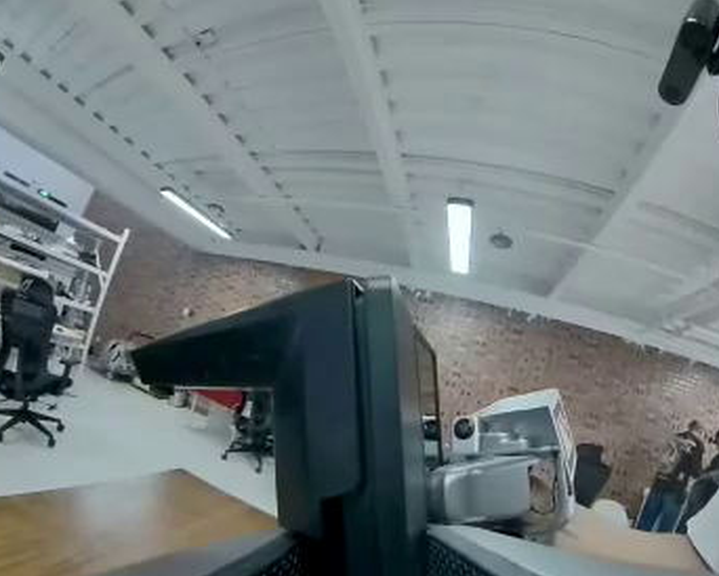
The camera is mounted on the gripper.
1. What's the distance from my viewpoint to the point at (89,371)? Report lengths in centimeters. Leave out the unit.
398.0
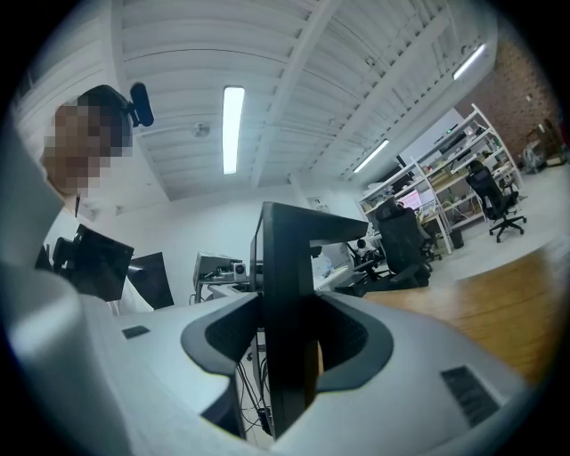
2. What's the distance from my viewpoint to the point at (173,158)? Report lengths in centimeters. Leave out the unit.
153.0
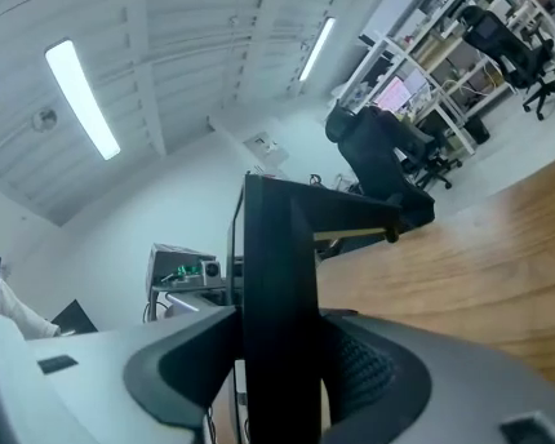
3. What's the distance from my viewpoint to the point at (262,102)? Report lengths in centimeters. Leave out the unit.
324.7
